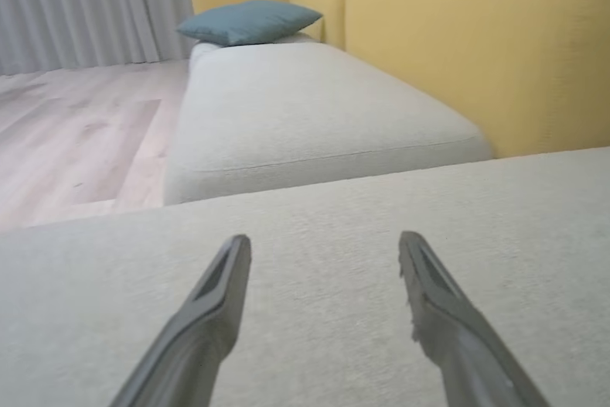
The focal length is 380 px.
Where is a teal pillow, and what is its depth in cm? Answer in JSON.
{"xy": [248, 22], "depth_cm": 149.9}
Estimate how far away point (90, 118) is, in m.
1.913
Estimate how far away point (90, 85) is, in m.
2.579
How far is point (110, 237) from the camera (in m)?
0.345
